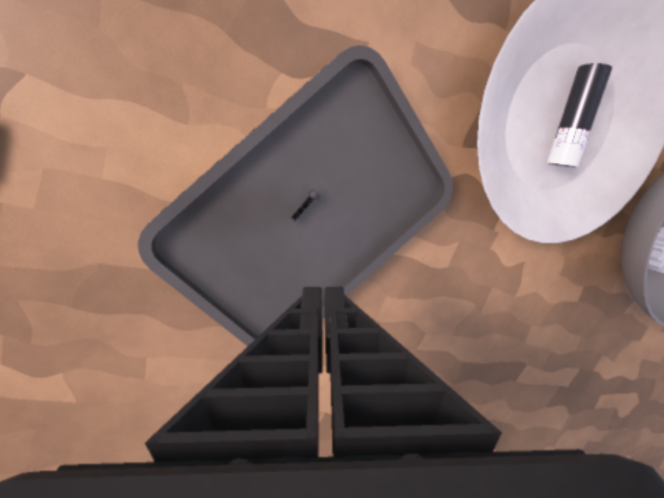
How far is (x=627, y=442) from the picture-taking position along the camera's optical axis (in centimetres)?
47.0

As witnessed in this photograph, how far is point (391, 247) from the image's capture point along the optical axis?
24.5 centimetres

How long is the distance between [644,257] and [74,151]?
1.358 ft

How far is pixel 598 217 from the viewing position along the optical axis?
285mm

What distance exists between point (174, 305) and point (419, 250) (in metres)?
0.18

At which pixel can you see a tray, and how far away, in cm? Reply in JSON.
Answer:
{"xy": [273, 174], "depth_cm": 21.2}

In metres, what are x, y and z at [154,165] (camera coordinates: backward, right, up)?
(-0.194, -0.102, 0.048)

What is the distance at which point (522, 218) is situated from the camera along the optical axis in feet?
0.87

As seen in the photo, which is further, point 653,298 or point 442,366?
point 653,298

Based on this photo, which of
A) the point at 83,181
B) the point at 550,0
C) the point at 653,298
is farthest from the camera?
the point at 653,298

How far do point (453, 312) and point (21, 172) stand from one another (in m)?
0.31

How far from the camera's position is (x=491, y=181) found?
243mm

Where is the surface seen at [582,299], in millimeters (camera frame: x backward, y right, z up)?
(-345, 258, -52)

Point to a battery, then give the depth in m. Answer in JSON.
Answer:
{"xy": [579, 114], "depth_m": 0.246}

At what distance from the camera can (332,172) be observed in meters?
0.22

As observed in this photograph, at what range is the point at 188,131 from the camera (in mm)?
194

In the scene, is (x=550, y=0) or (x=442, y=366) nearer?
(x=550, y=0)

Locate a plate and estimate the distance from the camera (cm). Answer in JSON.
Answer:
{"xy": [542, 95], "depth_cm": 25.2}

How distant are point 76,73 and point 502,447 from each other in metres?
0.50

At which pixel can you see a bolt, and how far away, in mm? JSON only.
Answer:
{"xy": [306, 203], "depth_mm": 219}

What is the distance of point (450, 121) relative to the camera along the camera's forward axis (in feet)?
0.79
